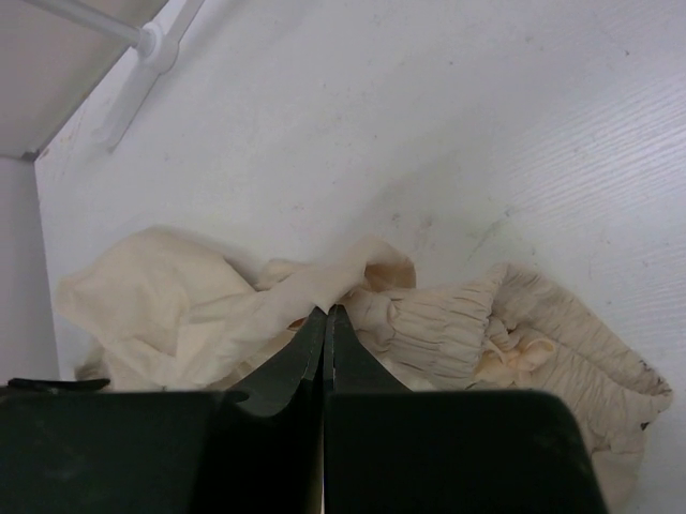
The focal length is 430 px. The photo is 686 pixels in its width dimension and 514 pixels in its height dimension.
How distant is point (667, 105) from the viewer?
0.879 feet

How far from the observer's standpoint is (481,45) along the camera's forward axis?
0.336 m

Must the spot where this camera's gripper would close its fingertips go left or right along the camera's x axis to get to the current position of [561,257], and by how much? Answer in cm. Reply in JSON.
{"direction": "right", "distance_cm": 15.9}

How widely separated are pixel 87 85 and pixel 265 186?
482 mm

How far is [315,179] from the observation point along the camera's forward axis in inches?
16.82

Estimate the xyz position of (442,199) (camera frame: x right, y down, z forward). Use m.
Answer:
(0.081, -0.050, 0.352)

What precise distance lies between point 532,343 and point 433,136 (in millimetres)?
184

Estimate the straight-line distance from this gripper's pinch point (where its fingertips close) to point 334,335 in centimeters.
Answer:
3.6

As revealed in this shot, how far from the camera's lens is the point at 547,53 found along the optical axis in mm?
308

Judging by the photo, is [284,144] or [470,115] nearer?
[470,115]

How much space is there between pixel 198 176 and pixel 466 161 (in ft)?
1.127

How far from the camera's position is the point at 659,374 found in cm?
26.7

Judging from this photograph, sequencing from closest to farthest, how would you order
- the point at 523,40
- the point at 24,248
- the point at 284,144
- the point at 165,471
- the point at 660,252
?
the point at 165,471 < the point at 660,252 < the point at 523,40 < the point at 284,144 < the point at 24,248

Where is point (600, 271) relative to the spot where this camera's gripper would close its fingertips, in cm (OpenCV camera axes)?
(17.9, -1.1, 13.7)

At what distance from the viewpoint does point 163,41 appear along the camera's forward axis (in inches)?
21.56

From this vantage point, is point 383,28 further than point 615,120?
Yes

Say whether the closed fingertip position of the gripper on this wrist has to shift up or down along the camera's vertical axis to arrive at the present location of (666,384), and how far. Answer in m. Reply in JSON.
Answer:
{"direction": "down", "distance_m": 0.059}

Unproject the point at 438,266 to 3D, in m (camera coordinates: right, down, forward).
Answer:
(0.078, 0.005, 0.352)

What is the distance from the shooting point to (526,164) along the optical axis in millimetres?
315

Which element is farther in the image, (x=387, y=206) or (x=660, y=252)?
(x=387, y=206)

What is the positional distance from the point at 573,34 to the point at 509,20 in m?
0.050

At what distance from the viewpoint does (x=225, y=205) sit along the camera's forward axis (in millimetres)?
503

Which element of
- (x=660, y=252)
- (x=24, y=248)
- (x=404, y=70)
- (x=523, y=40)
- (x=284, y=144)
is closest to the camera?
(x=660, y=252)

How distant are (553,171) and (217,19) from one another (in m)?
0.445

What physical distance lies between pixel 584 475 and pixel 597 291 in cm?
30.1

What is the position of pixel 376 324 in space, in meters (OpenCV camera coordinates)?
(0.013, 0.027, 0.176)

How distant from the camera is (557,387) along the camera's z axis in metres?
0.273
